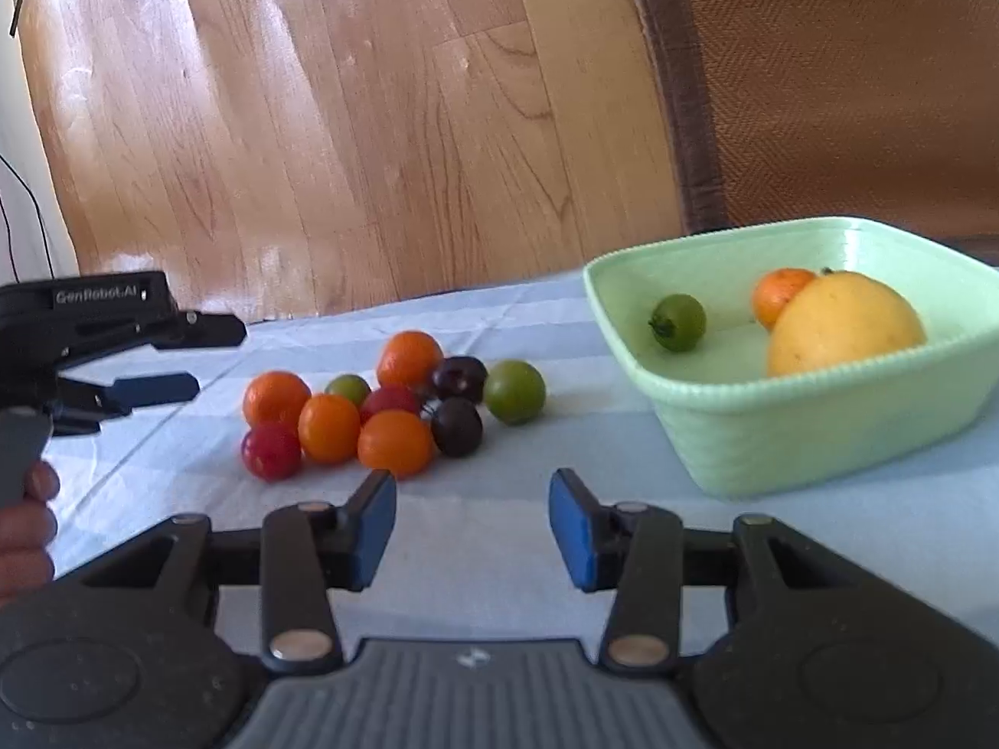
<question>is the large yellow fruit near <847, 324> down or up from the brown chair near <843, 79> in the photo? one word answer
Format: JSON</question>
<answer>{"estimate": "down"}</answer>
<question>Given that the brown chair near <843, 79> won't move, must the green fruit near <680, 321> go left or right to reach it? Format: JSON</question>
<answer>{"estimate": "right"}</answer>
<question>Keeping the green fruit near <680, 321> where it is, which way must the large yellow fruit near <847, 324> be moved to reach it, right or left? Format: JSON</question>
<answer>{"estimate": "left"}</answer>
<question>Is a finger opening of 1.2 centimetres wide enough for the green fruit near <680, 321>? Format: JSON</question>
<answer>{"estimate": false}</answer>
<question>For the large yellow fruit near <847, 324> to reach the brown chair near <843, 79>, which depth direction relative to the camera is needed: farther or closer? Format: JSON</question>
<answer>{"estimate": "farther"}</answer>
